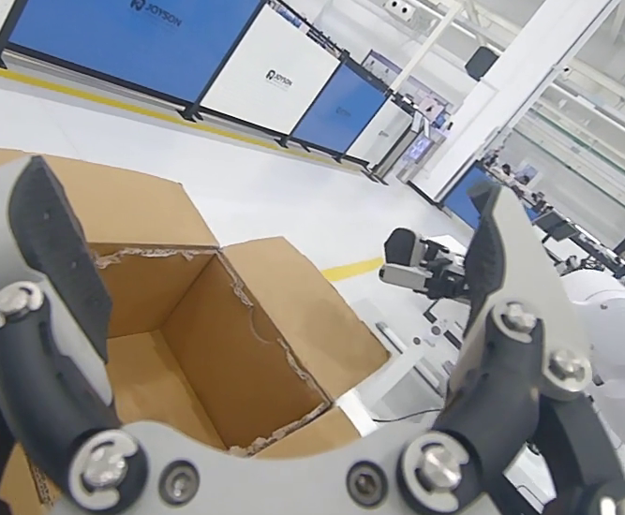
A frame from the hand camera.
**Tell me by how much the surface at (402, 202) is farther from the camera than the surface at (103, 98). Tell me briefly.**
The difference in camera distance, the surface at (402, 202) minus the surface at (103, 98), is 3.91 metres.

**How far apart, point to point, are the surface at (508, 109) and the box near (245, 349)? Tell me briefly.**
A string stretched from the surface at (508, 109) to the box near (245, 349) would measure 8.04 metres.

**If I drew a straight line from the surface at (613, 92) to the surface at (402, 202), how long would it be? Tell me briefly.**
distance from the surface at (613, 92) to the surface at (402, 202) is roughly 6.05 metres

